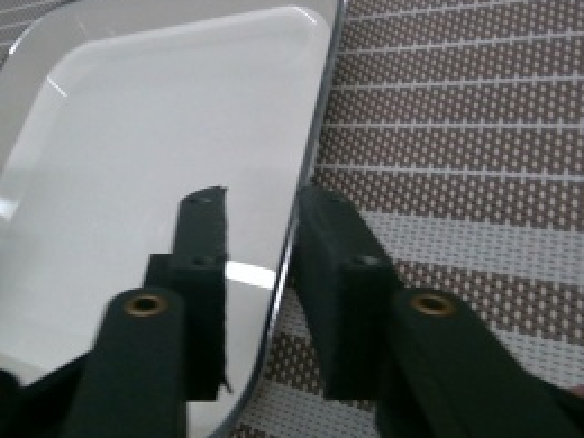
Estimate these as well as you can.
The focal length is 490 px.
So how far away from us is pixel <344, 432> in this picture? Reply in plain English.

The estimated depth of pixel <344, 432> from the camera is 10.8cm.

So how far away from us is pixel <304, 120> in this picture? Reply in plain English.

The estimated depth of pixel <304, 120> from the camera is 14.1cm.

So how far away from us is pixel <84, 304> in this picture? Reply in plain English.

The estimated depth of pixel <84, 304> from the camera is 14.6cm.

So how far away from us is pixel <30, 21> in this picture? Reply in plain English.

The estimated depth of pixel <30, 21> from the camera is 23.8cm.

